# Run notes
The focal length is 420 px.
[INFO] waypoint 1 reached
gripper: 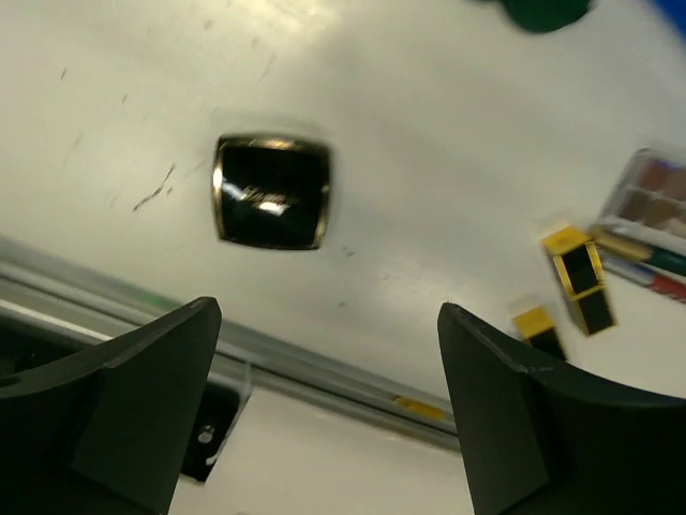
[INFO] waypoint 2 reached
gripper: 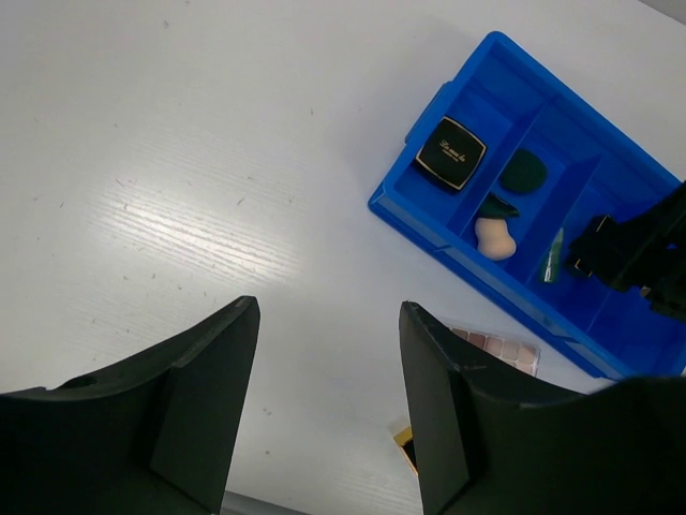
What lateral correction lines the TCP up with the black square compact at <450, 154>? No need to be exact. 117 mm right
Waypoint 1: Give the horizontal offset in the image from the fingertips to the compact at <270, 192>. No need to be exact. 36 mm left
